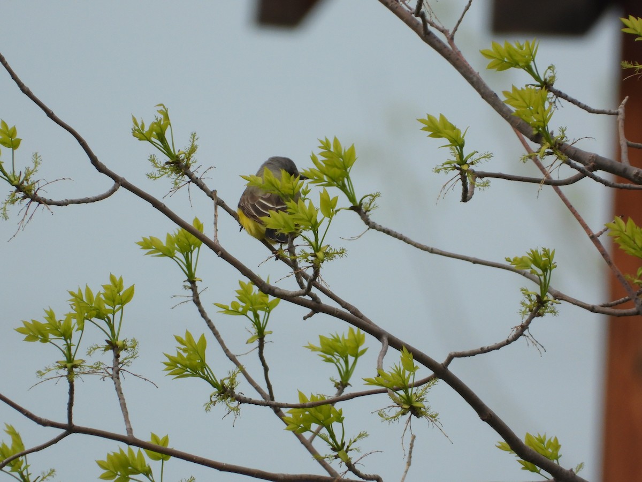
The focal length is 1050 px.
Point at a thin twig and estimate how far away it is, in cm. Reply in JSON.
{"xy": [491, 264], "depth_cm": 143.9}
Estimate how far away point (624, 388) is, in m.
1.606
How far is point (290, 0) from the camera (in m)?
1.730
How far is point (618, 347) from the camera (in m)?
1.623
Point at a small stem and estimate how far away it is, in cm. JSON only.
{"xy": [120, 391], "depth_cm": 140.3}
